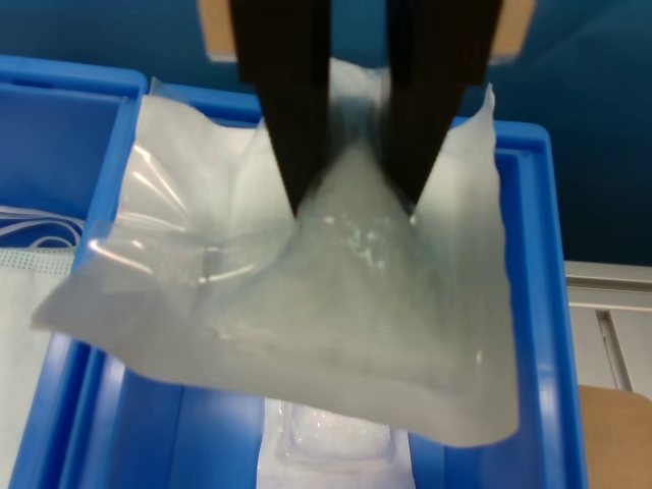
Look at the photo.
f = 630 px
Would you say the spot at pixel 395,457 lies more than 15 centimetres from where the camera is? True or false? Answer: True.
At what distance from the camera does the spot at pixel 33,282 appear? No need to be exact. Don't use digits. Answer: Thirty-one centimetres.
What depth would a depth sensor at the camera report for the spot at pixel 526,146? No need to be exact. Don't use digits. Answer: Twenty-four centimetres.
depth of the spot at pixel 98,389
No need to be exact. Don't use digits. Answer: Nineteen centimetres.
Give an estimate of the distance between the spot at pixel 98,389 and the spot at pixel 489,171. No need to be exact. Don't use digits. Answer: Thirteen centimetres.
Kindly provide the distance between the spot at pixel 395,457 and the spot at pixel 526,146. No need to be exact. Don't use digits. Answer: Fifteen centimetres.
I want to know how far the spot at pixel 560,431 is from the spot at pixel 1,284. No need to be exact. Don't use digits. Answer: Twenty-six centimetres.
